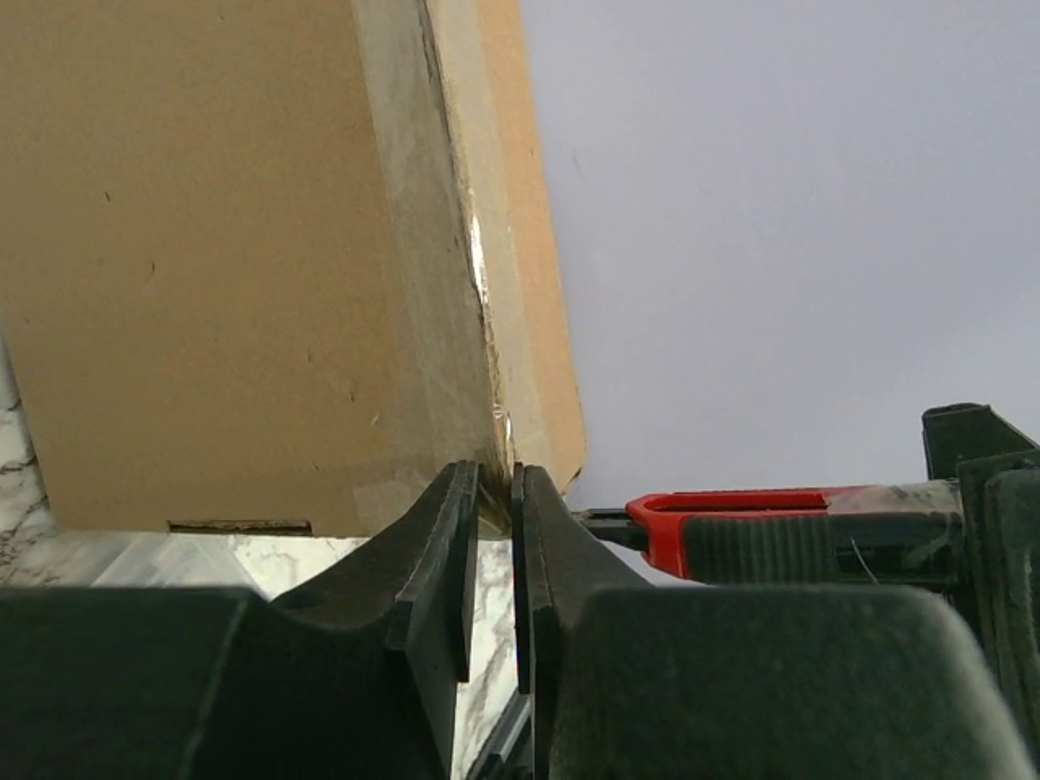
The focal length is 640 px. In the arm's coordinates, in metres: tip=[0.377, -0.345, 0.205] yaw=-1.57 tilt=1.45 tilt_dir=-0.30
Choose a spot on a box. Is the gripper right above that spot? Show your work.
Box: at (283, 301)
Spot straight below the gripper: (490, 479)
Gap right in the image ≈ -0.018 m
Gap up in the image ≈ 0.050 m
Image right, in the arm's axes = (cos(yaw), sin(yaw)) = (cos(-1.57), sin(-1.57)) = (0.001, -1.000)
Image up, in the arm's axes = (-sin(yaw), cos(yaw)) = (1.000, 0.001)
Move = gap right × image right + gap up × image up = -0.018 × (0.001, -1.000) + 0.050 × (1.000, 0.001) = (0.050, 0.018) m
New position = tip + move = (0.377, -0.345) + (0.050, 0.018) = (0.427, -0.327) m
Distance to move = √(0.050² + 0.018²) = 0.053 m
Lined up (within 0.02 m)? 0.053 ≥ 0.02, so no
